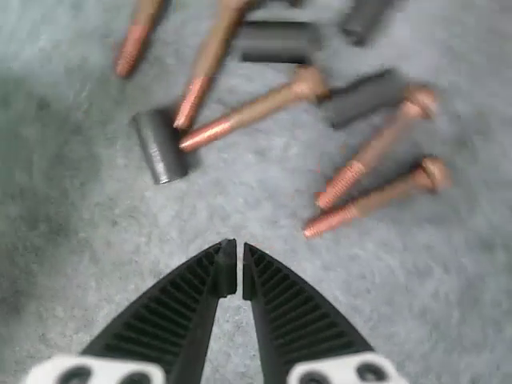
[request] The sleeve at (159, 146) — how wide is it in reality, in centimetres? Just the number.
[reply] 1.8
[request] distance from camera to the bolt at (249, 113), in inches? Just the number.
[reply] 6.8
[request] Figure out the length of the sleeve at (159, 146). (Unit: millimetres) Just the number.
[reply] 34
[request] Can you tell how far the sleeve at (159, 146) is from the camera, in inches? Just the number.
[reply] 6.7
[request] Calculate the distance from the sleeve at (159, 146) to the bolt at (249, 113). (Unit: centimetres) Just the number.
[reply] 4.6
